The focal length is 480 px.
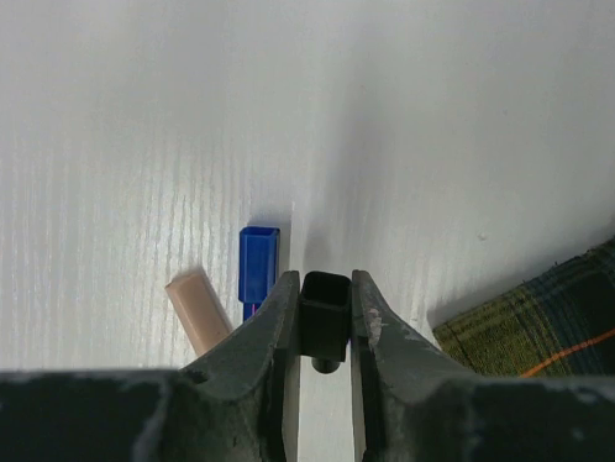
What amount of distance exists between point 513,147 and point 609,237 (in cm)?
4.6

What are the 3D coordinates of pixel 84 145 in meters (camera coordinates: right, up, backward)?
(-0.073, 0.028, -0.160)

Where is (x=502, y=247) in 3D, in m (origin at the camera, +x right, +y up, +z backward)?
(0.066, -0.006, -0.160)

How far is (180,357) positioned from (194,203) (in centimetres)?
5.6

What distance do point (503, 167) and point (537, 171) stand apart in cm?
1.2

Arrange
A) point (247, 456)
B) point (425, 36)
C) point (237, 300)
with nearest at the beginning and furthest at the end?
point (247, 456)
point (425, 36)
point (237, 300)

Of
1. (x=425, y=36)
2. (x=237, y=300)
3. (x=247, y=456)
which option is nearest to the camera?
(x=247, y=456)

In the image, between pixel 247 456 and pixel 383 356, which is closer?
pixel 247 456

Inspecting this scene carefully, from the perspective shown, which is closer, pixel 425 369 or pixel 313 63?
pixel 425 369

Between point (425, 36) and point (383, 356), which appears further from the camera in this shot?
point (425, 36)

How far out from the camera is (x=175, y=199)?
162 mm

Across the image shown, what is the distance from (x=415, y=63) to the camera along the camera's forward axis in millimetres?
149

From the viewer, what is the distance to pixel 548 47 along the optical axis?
0.478 ft

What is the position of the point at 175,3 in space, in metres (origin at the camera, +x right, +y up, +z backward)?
(-0.041, 0.071, -0.149)

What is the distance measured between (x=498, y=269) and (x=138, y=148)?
127 mm

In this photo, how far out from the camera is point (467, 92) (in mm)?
150

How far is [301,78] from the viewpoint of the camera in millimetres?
152

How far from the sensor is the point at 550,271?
0.156 metres

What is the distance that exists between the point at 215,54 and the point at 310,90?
0.032m

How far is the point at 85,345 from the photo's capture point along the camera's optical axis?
0.175m

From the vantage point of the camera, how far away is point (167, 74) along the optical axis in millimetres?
154

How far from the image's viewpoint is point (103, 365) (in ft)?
0.579

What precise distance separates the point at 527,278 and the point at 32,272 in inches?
6.72
